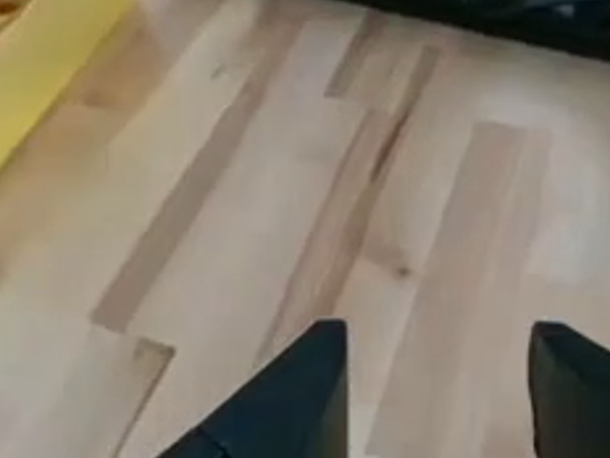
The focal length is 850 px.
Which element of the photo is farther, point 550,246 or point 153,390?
point 550,246

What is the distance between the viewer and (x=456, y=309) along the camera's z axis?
38.0 cm

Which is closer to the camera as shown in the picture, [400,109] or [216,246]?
[216,246]

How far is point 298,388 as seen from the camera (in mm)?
84

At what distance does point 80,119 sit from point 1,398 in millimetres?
170

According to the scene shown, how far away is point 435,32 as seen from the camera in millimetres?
527

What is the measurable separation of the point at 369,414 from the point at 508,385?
0.199ft

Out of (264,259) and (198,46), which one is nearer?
(264,259)

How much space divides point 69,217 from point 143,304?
0.067 m

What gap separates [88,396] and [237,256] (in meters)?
0.093

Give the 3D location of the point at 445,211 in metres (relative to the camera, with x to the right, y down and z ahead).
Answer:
(0.071, -0.009, 0.421)

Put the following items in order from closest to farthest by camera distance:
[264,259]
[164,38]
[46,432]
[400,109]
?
1. [46,432]
2. [264,259]
3. [400,109]
4. [164,38]

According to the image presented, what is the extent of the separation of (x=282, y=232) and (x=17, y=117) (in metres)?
0.146

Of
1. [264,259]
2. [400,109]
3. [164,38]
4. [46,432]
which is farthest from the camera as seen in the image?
[164,38]

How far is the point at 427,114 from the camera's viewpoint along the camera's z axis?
47.2cm

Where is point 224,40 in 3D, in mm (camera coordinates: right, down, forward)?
(-47, -113, 515)

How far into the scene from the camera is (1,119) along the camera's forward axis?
420 millimetres

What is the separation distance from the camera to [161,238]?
0.407 metres

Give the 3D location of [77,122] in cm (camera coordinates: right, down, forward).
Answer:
(-12.0, -5.7, 46.2)

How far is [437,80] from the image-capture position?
493mm

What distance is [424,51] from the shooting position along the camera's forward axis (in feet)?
1.685

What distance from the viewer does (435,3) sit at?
528 millimetres

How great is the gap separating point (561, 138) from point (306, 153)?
14.1 centimetres
